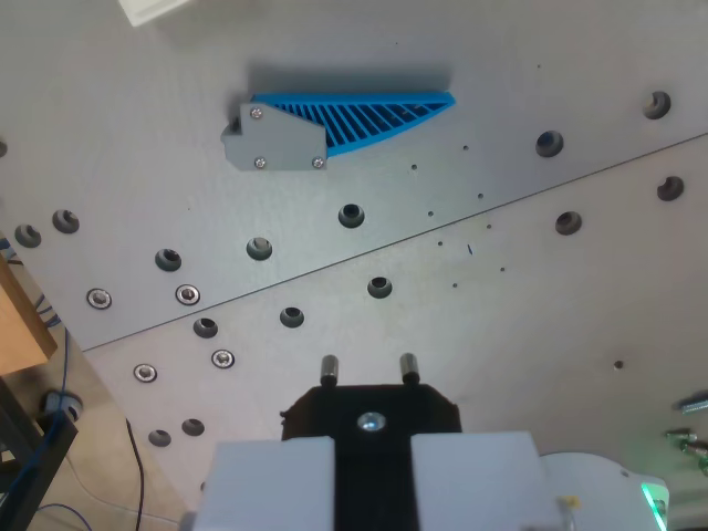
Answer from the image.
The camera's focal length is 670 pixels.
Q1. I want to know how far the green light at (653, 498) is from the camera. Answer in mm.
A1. 591 mm.

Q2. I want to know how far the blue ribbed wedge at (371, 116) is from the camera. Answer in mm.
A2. 414 mm.

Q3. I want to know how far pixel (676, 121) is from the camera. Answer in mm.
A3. 448 mm.

